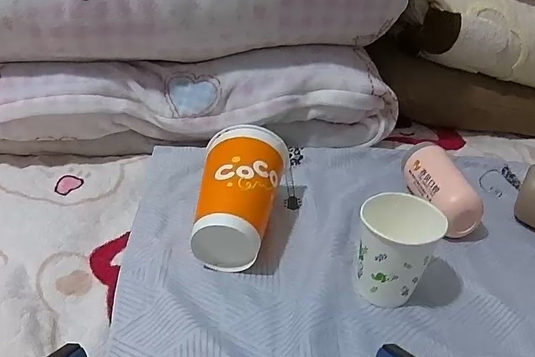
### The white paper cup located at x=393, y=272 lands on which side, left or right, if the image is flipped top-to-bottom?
right

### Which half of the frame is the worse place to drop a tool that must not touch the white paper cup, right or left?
right

